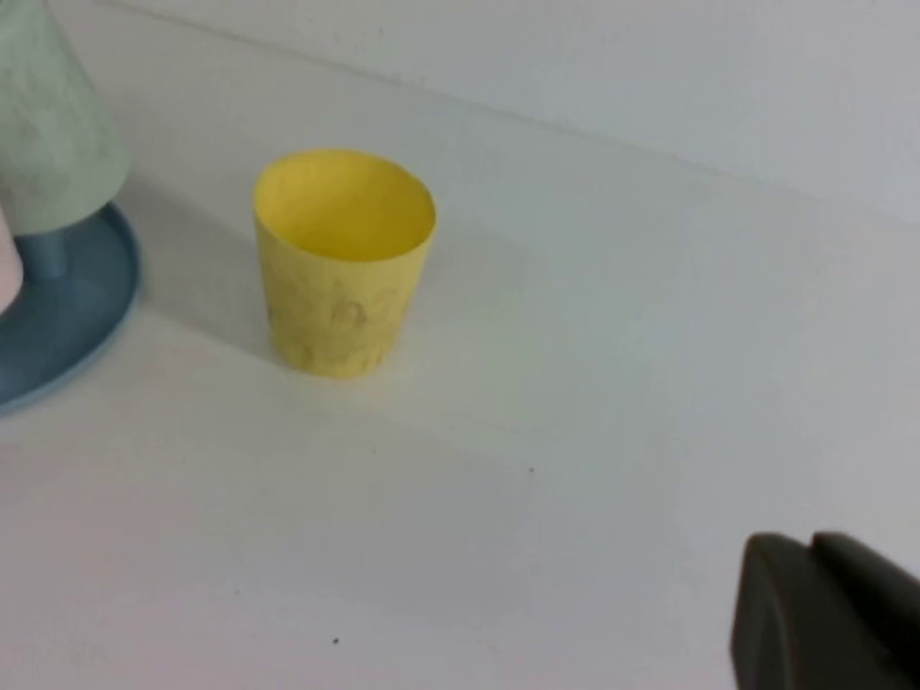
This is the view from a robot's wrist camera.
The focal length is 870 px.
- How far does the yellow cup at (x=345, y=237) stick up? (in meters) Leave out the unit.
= 0.084
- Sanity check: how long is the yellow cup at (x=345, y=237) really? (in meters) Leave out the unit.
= 0.100
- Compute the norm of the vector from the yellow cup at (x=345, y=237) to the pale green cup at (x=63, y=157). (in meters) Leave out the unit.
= 0.121
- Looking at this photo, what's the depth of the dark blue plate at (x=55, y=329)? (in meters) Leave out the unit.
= 0.387
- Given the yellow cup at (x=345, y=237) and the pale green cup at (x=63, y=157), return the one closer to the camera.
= pale green cup
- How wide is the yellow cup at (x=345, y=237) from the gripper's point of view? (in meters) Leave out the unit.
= 0.065
